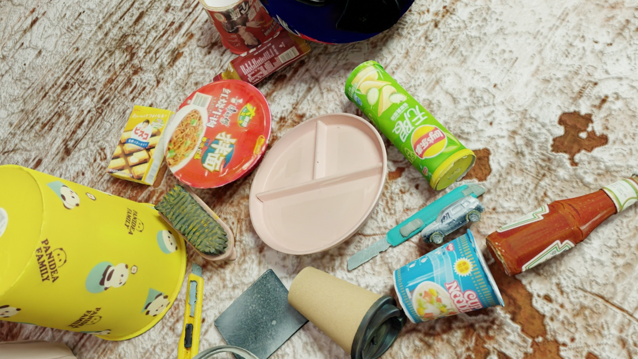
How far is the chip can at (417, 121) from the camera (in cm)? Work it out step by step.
Opposite edges: (353, 69), (461, 178)
True span across the view ~ 22.2 cm
Span in the image = sqrt((461 - 353)**2 + (178 - 69)**2) = 153 px
Focal length ~ 460 px
Depth = focal length * true span / span in the image = 460 * 22.2 / 153 = 66.7 cm
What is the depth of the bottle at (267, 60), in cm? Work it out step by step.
Opposite edges: (213, 81), (293, 34)
True span across the view ~ 16.0 cm
Span in the image = sqrt((293 - 213)**2 + (81 - 34)**2) = 93 px
Depth = focal length * true span / span in the image = 460 * 16.0 / 93 = 79.1 cm
